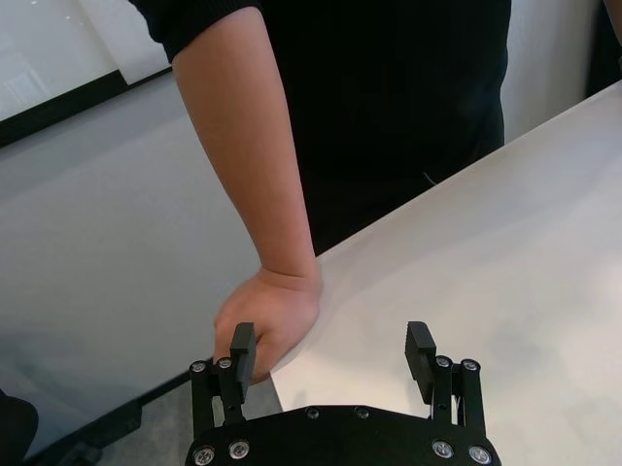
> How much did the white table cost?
I can't tell the table's price from a photo.
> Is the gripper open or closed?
The gripper is open, with a wide gap between its two fingers.
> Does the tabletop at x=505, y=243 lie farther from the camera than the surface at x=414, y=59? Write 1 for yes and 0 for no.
0
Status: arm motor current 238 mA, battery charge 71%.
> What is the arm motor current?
The arm motor current is 238 mA.
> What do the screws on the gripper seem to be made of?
Silvery metal
